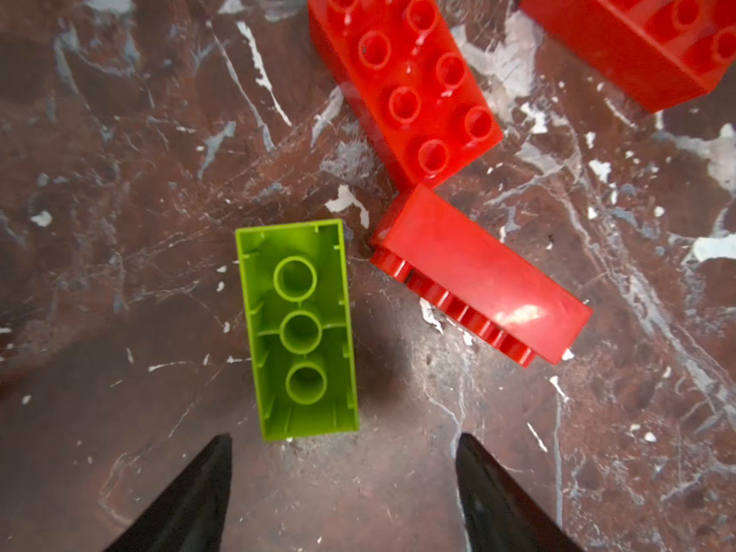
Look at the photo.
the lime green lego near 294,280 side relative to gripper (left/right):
Left.
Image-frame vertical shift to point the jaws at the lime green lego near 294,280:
Up.
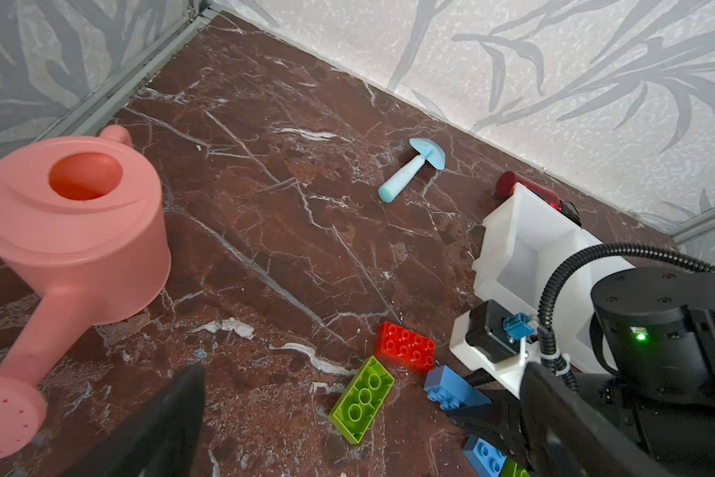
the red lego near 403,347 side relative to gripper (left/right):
Right.
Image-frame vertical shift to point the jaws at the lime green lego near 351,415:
Down.
